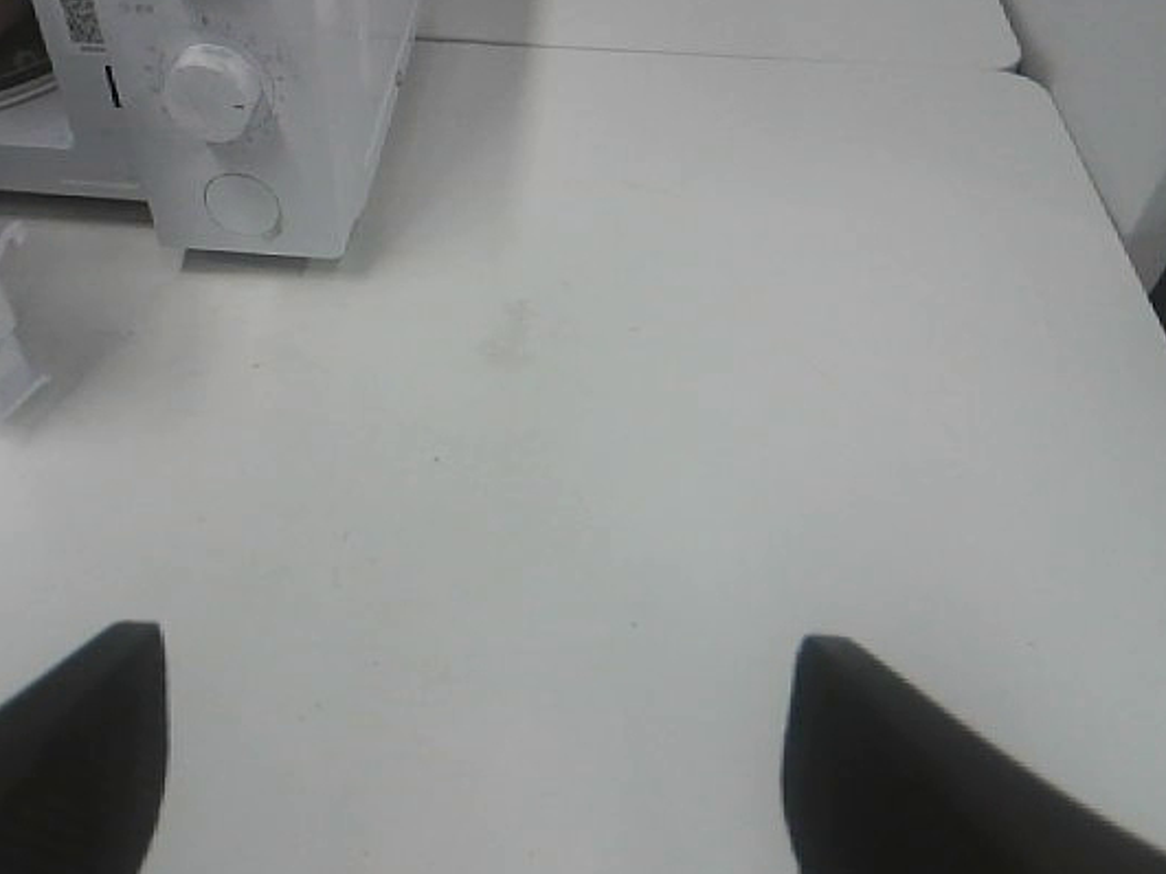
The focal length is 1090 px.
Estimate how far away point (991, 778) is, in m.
0.091
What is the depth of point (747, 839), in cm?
35.2
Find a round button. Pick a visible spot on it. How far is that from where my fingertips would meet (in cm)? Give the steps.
Where the fingertips would meet: at (488, 704), depth ≈ 12.0 cm
Round button: at (240, 203), depth ≈ 51.1 cm
Forward = object depth - fingertip depth = 51.1 - 12.0 = 39.1 cm
Right of the fingertips ≈ -11.5 cm
Down from the fingertips ≈ -13.2 cm
Distance = sqrt(forward^2 + right^2 + down^2) = sqrt(39.1^2 + (-11.5)^2 + (-13.2)^2) = 42.8 cm
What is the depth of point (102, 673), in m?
0.099
